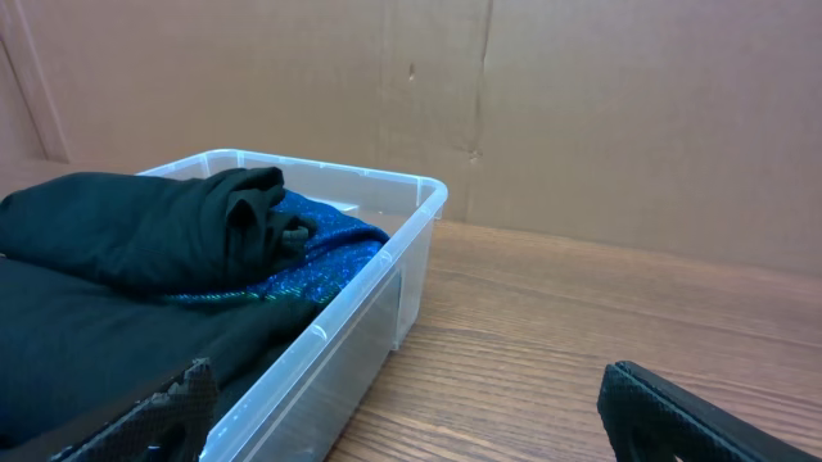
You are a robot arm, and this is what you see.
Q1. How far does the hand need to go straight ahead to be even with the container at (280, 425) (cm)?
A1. 5.7 cm from the fingertips.

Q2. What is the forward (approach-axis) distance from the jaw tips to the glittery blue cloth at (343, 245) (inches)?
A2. Still 8.4 in.

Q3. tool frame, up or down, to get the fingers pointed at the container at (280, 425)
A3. To aim directly at the container at (280, 425), the end effector must shift, in its own frame, down.

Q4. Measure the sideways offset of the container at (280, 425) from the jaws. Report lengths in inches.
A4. About 2.2 in to the left, I think.

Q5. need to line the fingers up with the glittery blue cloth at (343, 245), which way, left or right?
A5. Left!

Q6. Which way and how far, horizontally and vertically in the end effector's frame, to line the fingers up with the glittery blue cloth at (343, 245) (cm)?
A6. Shift 5.0 cm to the left and 7.2 cm down.

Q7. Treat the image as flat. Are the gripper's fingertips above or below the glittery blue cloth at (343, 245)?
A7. The gripper's fingertips appear below the glittery blue cloth at (343, 245) in the image.

